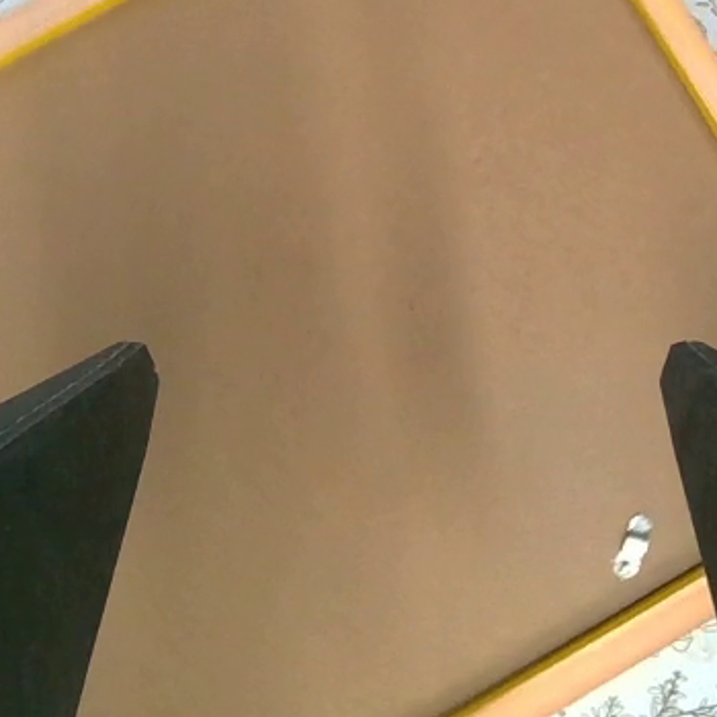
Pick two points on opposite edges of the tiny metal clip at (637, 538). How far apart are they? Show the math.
Actual size ≈ 2.6 cm
Opposite edges: (621, 579), (646, 516)
Size in pixels = √((646 - 621)² + (579 - 516)²) = 68 px
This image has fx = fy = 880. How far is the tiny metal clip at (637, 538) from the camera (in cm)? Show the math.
Distance = focal length · actual size / size in pixels = 880 · 2.6 / 68 = 33.6 cm
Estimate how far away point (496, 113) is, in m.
0.359
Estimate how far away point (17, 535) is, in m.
0.098
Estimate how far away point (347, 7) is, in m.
0.365
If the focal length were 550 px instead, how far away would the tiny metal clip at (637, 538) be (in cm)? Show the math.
Distance = focal length · actual size / size in pixels = 550 · 2.6 / 68 = 21.0 cm
